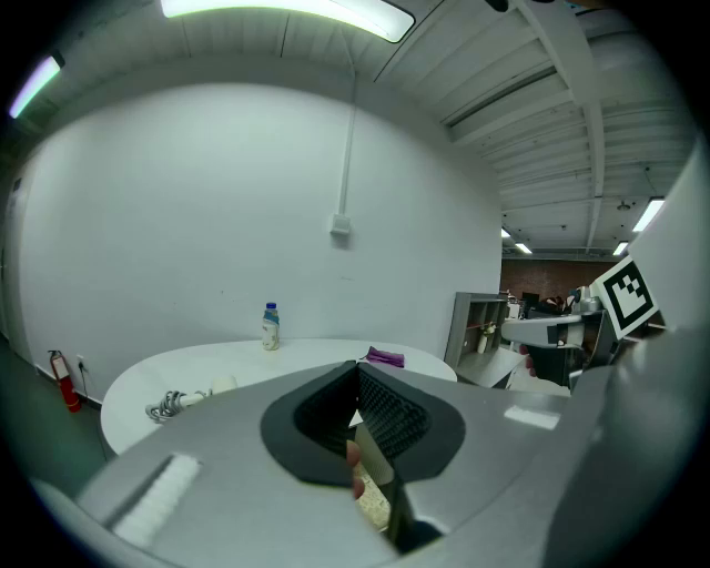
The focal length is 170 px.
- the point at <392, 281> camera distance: 999 millimeters
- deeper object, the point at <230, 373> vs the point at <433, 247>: the point at <433, 247>
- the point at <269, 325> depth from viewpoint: 638 millimeters
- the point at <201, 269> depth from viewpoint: 606 millimeters
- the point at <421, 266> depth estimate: 1085 millimeters
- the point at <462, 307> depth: 1212 millimeters
